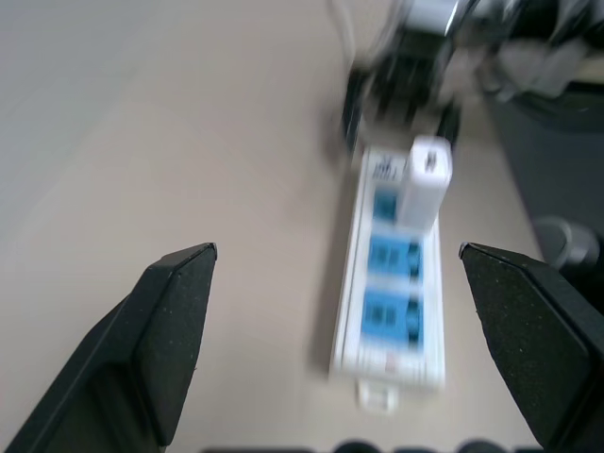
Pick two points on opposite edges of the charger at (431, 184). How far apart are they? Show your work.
Actual size ≈ 2.2 cm
Edges: (406, 180), (446, 187)
Apparent size = √((446 − 406)² + (187 − 180)²) = 41 px
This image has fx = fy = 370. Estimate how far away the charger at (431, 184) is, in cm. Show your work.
Depth = focal length × actual size / apparent size = 370 × 2.2 / 41 = 19.9 cm
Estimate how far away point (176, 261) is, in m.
0.081
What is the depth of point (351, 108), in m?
0.310
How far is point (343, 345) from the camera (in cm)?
19.5
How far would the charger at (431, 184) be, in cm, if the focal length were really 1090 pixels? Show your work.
Depth = focal length × actual size / apparent size = 1090 × 2.2 / 41 = 58.5 cm
